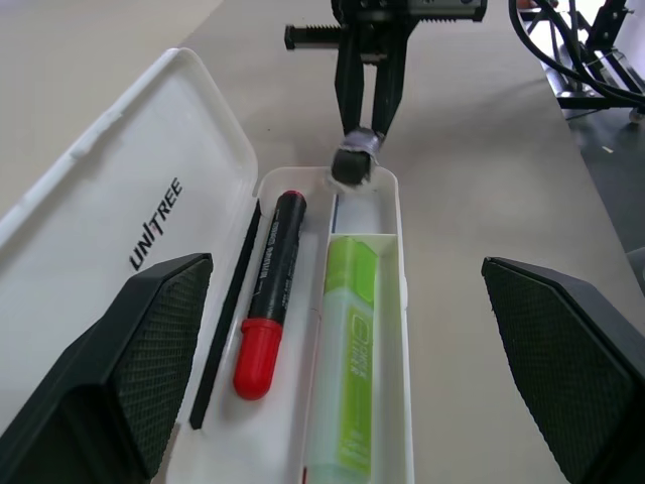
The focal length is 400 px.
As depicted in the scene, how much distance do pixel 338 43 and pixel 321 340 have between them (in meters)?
0.18

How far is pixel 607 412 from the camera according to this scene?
0.197 feet

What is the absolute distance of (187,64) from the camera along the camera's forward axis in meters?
0.20

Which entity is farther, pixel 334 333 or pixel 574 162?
pixel 574 162

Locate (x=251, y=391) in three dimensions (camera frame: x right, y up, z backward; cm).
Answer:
(-2.9, -6.2, -16.8)

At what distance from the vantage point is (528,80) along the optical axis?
0.36m

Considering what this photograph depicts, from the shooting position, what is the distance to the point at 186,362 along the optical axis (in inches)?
3.33

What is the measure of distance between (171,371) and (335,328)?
109mm

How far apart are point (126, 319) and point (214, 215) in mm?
152

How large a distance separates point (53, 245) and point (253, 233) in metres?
0.12

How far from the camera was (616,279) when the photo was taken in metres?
0.20

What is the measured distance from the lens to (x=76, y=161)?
5.38 inches

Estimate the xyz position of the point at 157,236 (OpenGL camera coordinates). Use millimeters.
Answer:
(-70, 4, -172)

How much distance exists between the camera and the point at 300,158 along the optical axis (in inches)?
11.54

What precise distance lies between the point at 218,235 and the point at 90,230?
7.8cm

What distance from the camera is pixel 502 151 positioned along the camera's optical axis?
28.6cm

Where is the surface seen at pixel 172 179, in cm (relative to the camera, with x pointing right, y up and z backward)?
(-6.9, 3.0, -18.6)

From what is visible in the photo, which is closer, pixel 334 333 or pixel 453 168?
pixel 334 333

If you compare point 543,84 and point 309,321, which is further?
point 543,84

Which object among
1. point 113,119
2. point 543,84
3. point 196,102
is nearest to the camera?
point 113,119

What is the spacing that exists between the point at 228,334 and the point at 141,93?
116mm

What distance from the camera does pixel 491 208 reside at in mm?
245

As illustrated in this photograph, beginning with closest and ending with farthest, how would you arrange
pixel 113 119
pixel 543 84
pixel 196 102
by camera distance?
pixel 113 119 < pixel 196 102 < pixel 543 84
